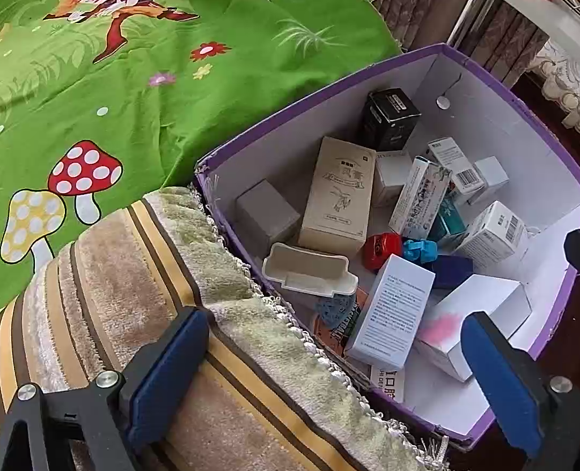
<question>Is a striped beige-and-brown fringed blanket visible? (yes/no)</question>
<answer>Yes</answer>
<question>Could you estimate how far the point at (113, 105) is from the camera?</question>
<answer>Somewhere near 223mm.</answer>
